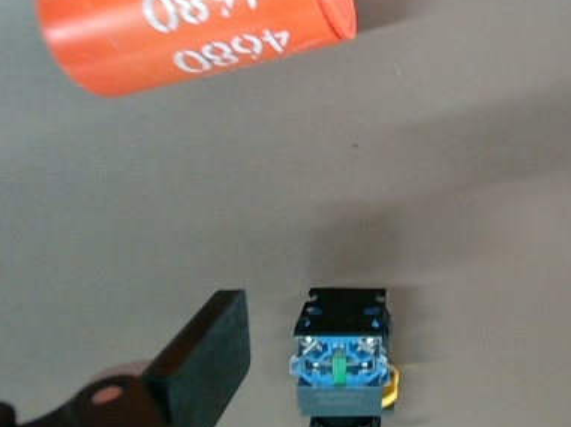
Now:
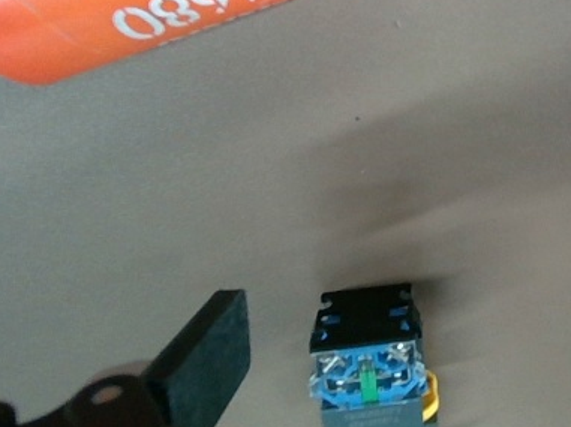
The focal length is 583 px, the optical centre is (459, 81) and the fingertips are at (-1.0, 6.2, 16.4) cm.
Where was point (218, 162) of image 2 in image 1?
[237, 169]
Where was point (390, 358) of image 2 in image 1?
[359, 349]
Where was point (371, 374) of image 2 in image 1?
[342, 360]
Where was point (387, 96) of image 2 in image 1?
[382, 130]
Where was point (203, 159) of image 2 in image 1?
[225, 165]
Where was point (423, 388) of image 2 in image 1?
[384, 379]
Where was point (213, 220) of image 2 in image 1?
[226, 216]
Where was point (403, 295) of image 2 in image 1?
[378, 298]
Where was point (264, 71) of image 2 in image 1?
[283, 101]
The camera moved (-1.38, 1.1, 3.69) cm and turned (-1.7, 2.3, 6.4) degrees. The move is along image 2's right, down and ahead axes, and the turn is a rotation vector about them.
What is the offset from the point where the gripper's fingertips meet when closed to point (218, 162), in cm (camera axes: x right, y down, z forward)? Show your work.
Same point in image 1: (237, 169)
Lens distortion: small
Corrected for the turn = (237, 169) rotated by (1.7, -2.3, -6.4) degrees = (221, 178)
Disparity in y = 178 - 162 = 16 px
Pixels from centre = 178 - 81 = 97 px
Depth = (focal length * move down - pixels from centre * move ahead) / disparity = (583 * 1.1 - 97 * 3.69) / 16 = (641.3 - 357.93) / 16 = 283.37 / 16 = 17.7 cm
Right of the camera = (x - centre x) * depth / focal length = (218 - 459) * 17.7 / 583 = -7.3 cm
Down from the camera = (y - centre y) * depth / focal length = (162 - 81) * 17.7 / 583 = 2.5 cm
Offset = (right, down, depth) - fingertips = (-7.3, 2.5, 17.7) - (-1.0, 6.2, 16.4) = (-6.3, -3.7, 1.3) cm
Is that point where the fingertips would close? no
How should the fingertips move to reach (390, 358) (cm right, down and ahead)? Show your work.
Same point in image 1: (359, 349)
Lens distortion: small
Corrected for the turn = (359, 349) rotated by (1.7, -2.3, -6.4) degrees = (366, 341)
Disparity in x = 366 - 390 = -24 px
Pixels from centre = 366 - 459 = -93 px
Depth = (focal length * move right - pixels from centre * move ahead) / disparity = (583 * (-1.38) - (-93) * 3.69) / (-24) = (-804.54 - (-343.17)) / (-24) = -461.37 / (-24) = 19.2 cm
Right of the camera = (x - centre x) * depth / focal length = (390 - 459) * 19.2 / 583 = -2.3 cm
Down from the camera = (y - centre y) * depth / focal length = (358 - 81) * 19.2 / 583 = 9.1 cm
Offset = (right, down, depth) - fingertips = (-2.3, 9.1, 19.2) - (-1.0, 6.2, 16.4) = (-1.3, 2.9, 2.8) cm
Is that point where the fingertips would close? no
